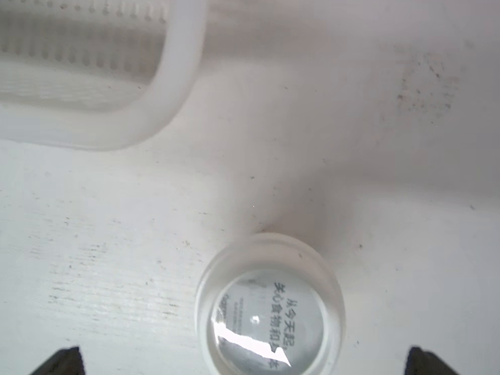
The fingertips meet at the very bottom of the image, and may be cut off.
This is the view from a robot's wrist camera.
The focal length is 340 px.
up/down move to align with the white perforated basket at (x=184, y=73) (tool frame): 64 millimeters up
